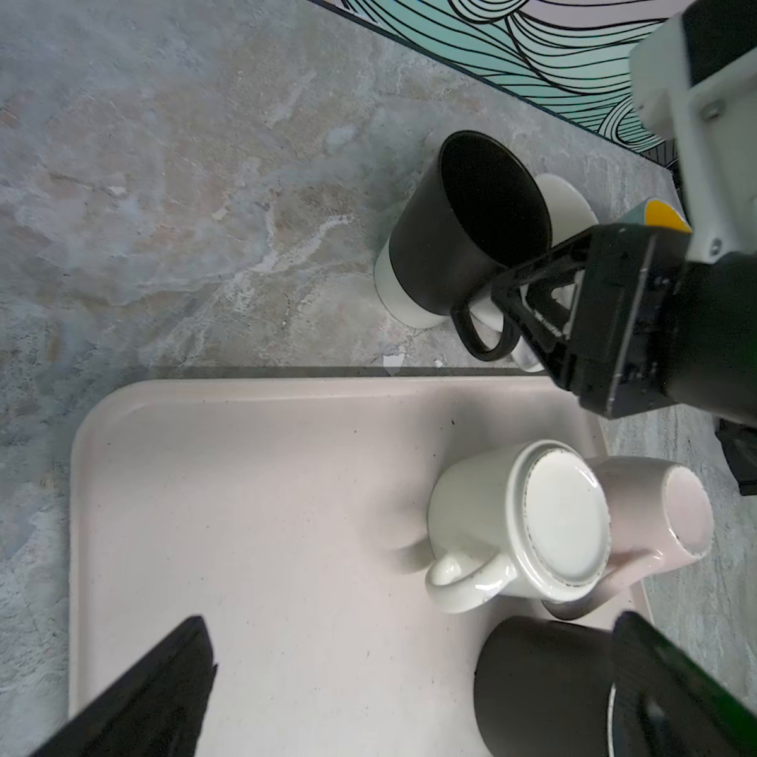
Seen from the wrist camera, the black mug near <487, 190> is offset from the fingertips by 57 mm to the right.
The lateral offset of the white mug near <516, 516> from the gripper fingertips is 58 mm to the right.
The remaining forward travel before the fingers are even with the white mug near <516, 516> is 108 mm.
The fingertips would draw even with the black mug near <487, 190> after a forward move of 255 mm.
